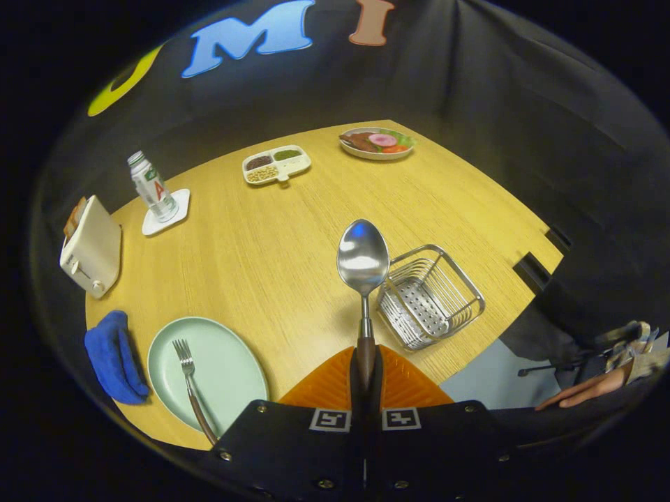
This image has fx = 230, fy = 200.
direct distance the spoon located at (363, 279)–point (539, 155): 66.7 cm
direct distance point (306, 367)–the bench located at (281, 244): 21.5 cm
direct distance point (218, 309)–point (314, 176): 36.6 cm
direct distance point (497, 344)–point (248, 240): 131.7 cm
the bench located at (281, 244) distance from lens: 35.5 cm
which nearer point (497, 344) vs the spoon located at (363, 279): the spoon located at (363, 279)
